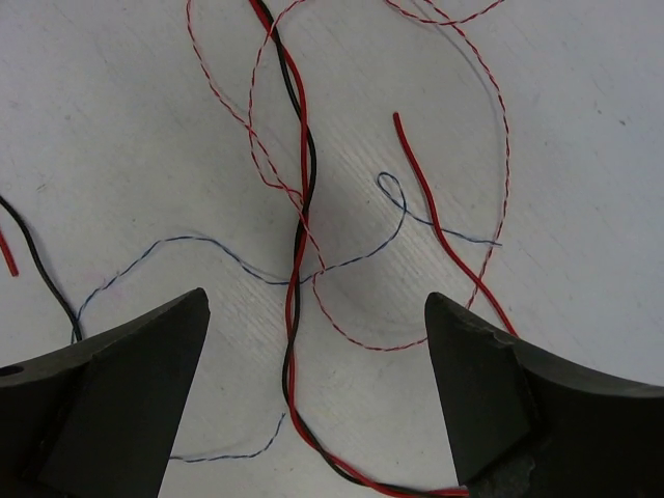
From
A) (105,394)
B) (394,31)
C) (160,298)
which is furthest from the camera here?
(160,298)

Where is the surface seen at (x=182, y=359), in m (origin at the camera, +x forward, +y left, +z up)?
(0.125, 0.046, -0.032)

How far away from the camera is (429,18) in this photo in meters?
0.224

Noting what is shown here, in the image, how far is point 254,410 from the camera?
259 mm

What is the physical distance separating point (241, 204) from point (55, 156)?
0.371 feet

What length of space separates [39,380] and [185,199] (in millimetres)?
187

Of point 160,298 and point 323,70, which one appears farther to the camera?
point 160,298

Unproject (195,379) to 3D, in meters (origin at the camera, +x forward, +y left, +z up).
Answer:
(0.257, 0.087, -0.079)

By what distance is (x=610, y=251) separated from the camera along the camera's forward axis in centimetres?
24.2

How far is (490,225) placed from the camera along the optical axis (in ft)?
0.789

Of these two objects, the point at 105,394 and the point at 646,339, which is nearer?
the point at 105,394

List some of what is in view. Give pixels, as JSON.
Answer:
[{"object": "pale red strand", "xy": [506, 130]}, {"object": "fine blue-grey strand", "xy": [210, 241]}, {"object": "red wire", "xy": [435, 218]}]

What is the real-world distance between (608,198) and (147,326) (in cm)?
25.4

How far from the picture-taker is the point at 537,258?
0.797ft

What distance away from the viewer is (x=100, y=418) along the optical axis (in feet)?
0.262

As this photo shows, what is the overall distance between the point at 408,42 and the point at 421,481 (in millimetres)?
272

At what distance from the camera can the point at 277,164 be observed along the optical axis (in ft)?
0.776

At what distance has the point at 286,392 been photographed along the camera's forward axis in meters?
0.256
